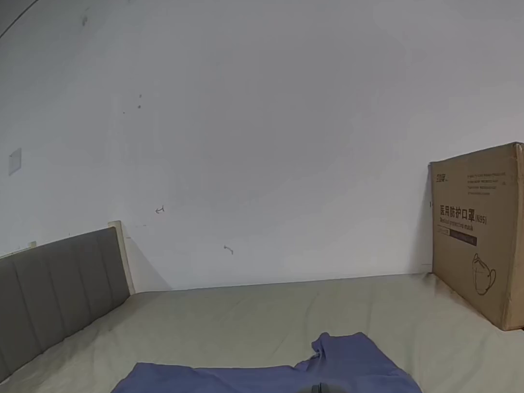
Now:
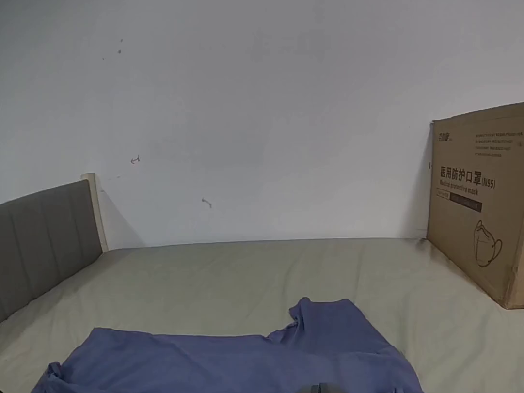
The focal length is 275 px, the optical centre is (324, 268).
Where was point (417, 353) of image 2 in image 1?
[422, 373]
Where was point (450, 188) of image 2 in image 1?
[449, 225]
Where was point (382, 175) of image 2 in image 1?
[387, 216]
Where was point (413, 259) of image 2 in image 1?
[420, 292]
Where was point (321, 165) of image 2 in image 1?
[332, 212]
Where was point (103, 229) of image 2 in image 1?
[130, 273]
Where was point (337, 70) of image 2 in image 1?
[340, 123]
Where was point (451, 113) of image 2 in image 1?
[445, 156]
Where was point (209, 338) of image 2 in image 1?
[244, 370]
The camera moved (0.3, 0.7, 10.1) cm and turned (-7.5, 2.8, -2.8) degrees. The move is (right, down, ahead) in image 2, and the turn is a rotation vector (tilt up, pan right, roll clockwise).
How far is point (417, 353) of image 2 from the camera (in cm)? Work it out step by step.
In image 1: (422, 373)
Lens distortion: too large to triangulate
Estimated depth ≈ 45.5 cm
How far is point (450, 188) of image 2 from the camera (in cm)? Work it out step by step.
In image 1: (449, 225)
Lens distortion: too large to triangulate
Estimated depth ≈ 88.3 cm
